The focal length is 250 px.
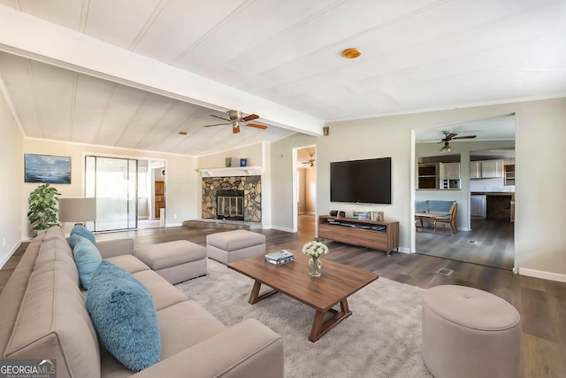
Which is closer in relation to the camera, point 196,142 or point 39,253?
point 39,253

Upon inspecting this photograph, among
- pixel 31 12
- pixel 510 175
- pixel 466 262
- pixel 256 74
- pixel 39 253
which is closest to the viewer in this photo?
pixel 39 253

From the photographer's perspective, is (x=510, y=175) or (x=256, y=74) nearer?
(x=256, y=74)

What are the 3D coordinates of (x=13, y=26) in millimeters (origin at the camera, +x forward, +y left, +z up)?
(2012, 2165, 1308)

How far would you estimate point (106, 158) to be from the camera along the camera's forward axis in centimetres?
669

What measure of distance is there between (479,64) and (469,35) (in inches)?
25.4

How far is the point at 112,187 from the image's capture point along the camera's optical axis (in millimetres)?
6844

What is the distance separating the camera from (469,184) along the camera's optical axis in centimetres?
683

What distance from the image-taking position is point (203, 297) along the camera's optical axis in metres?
2.68

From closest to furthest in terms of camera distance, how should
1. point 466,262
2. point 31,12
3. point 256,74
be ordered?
point 31,12
point 256,74
point 466,262

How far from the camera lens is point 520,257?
3457mm

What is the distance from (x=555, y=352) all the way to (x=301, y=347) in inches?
73.3

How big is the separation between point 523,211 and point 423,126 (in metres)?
1.85

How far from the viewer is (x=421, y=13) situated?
1933 millimetres

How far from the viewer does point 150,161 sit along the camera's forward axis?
8.07 metres

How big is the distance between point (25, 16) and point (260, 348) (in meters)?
3.05

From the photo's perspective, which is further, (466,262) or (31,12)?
(466,262)

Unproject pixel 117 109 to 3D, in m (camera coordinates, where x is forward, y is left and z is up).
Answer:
(4.27, 2.83, 1.36)

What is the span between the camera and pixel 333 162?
5496 millimetres

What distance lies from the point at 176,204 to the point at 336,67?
22.0 feet

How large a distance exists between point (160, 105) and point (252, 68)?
84.4 inches

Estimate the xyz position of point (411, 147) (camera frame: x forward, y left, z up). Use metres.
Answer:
(4.45, -2.29, 0.74)

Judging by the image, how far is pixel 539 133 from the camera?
132 inches
